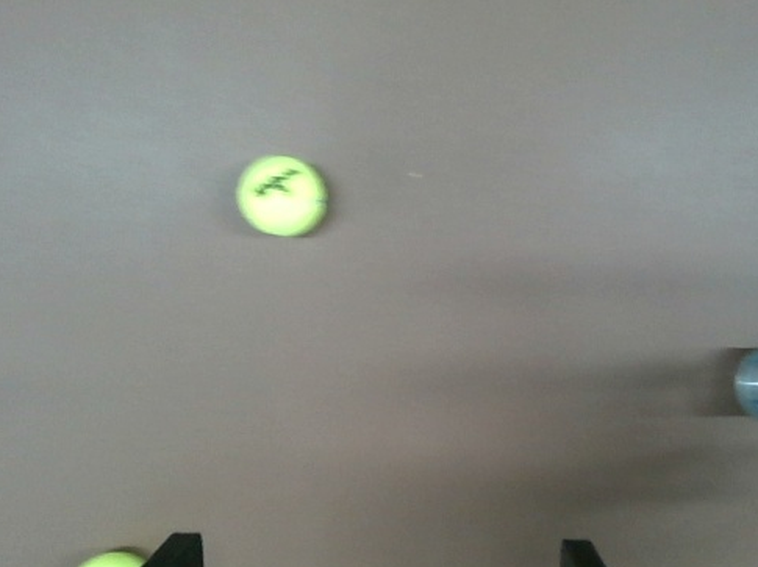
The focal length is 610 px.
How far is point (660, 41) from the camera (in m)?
0.56
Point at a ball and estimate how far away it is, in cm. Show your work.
Position in the image: (278, 192)
Endpoints: (236, 196), (325, 196)
Size in pixels = 325 - 236 = 89 px
Actual size ≈ 7.5 cm
Depth = focal length · actual size / size in pixels = 610 · 7.5 / 89 = 51.4 cm
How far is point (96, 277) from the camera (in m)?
0.56
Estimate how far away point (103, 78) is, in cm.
52.4
